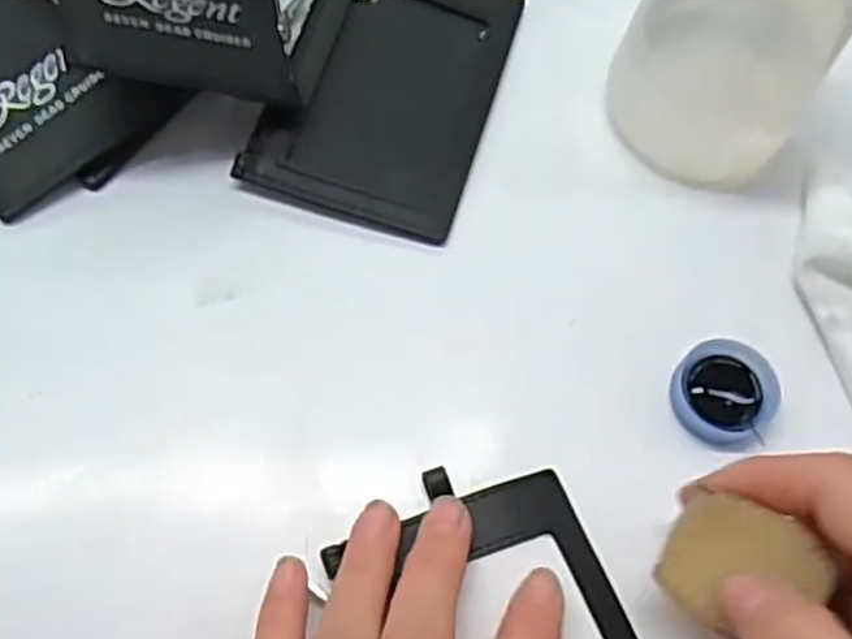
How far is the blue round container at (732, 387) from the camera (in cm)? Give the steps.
Edge pixels: (668, 394), (781, 394)
Physical size: about 3.4 cm
Size in pixels = 781 - 668 = 113 px
Focal length: about 900 px
Depth = focal length * physical size / size in pixels = 900 * 3.4 / 113 = 27.1 cm
